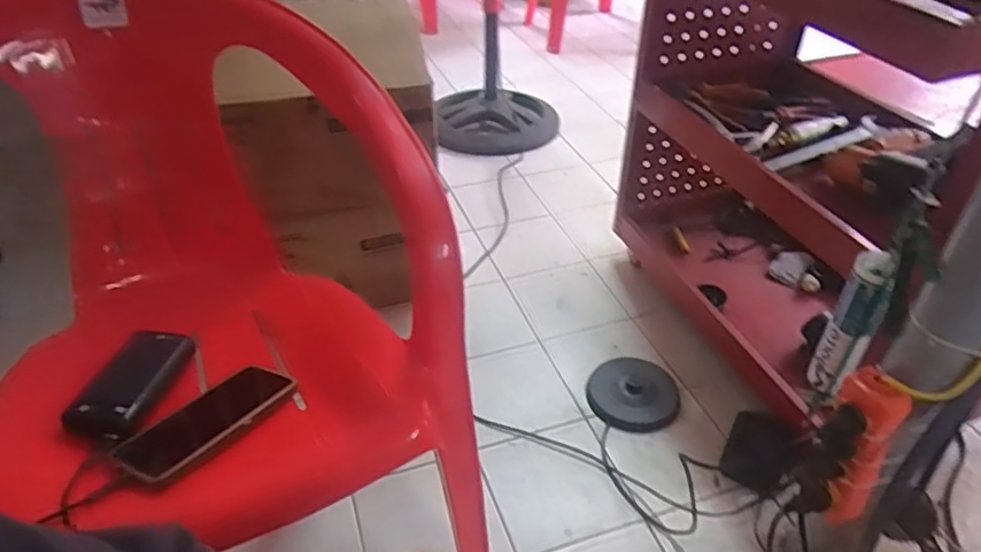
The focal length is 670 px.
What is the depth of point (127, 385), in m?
0.674
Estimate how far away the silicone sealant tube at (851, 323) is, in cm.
82.9
